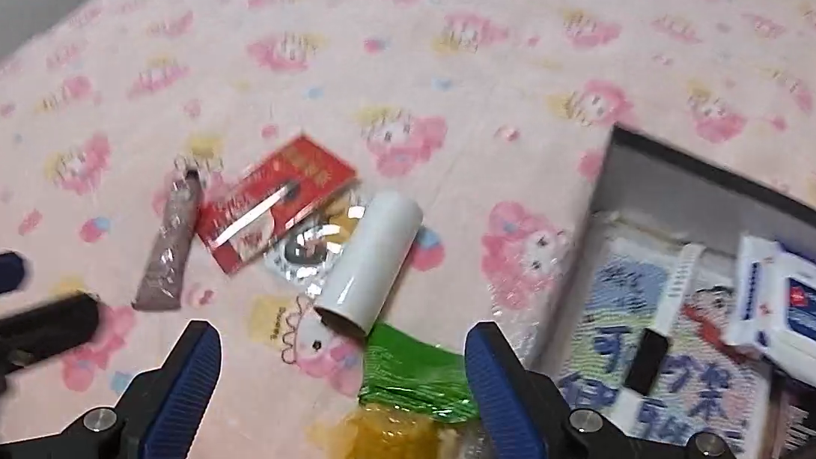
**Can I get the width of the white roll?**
approx. 4.1 centimetres

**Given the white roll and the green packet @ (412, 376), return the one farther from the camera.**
the white roll

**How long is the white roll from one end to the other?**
approx. 10.9 centimetres

